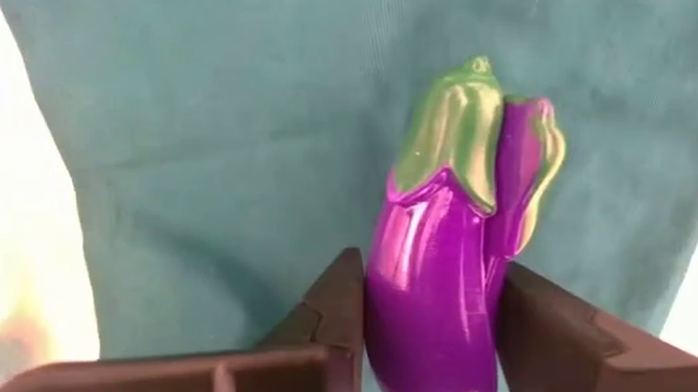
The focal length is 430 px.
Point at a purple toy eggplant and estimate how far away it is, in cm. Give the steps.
Position in the image: (476, 165)
Edges: (379, 222), (509, 258)
Size in pixels = √((509 - 379)² + (258 - 222)²) = 135 px
True size ≈ 2.6 cm
Distance from the camera = focal length × true size / size in pixels = 430 × 2.6 / 135 = 8.3 cm
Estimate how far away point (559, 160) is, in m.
0.081
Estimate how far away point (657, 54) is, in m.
0.109
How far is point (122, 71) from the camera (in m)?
0.130
